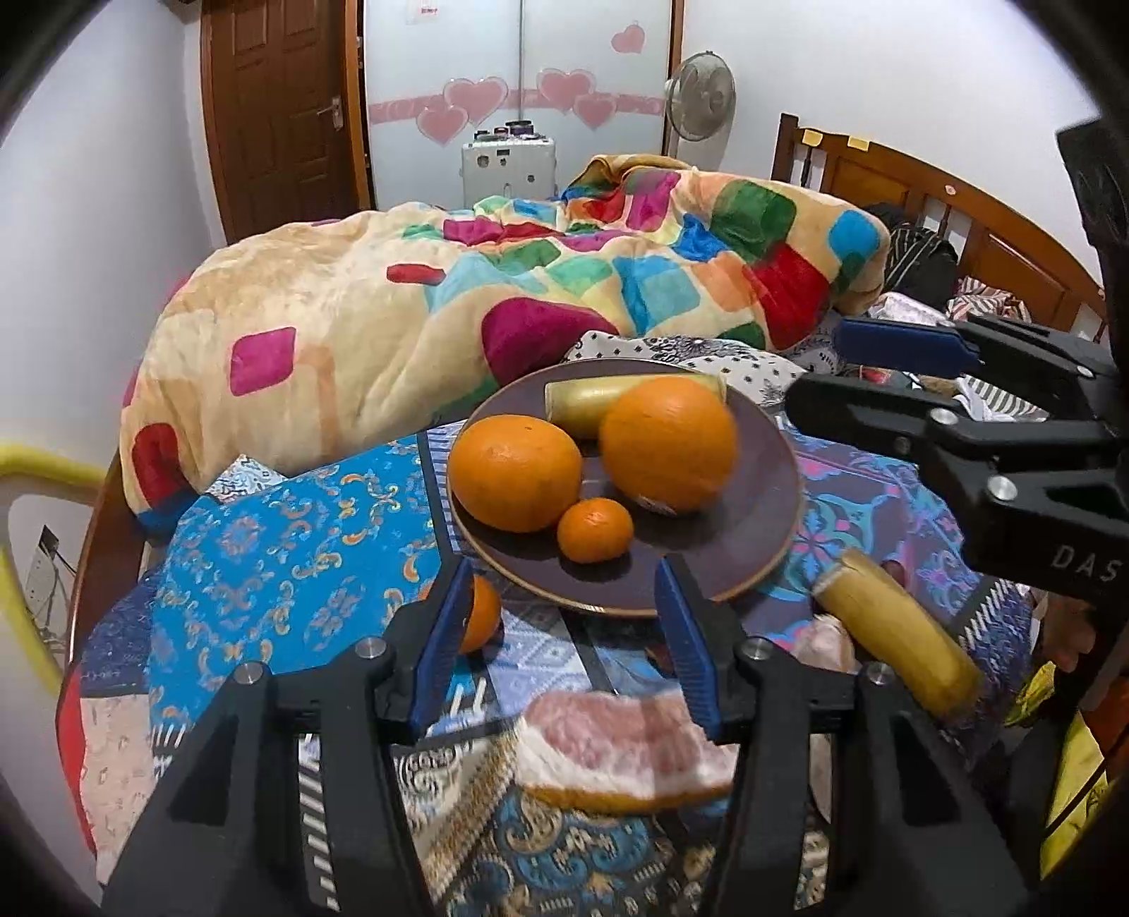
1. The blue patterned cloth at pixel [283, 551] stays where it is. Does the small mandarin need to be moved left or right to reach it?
Left
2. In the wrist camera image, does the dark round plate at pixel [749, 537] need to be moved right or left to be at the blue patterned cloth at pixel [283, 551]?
Left
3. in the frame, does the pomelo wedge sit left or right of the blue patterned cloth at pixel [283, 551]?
Right
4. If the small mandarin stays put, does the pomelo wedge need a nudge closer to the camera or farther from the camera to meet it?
Farther
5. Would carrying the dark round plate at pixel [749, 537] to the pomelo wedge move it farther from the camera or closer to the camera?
Closer
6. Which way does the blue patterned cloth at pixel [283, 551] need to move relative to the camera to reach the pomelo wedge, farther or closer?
Closer
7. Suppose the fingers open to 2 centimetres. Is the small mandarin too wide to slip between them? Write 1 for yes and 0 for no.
1
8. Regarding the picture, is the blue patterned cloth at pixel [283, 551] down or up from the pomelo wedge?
Up
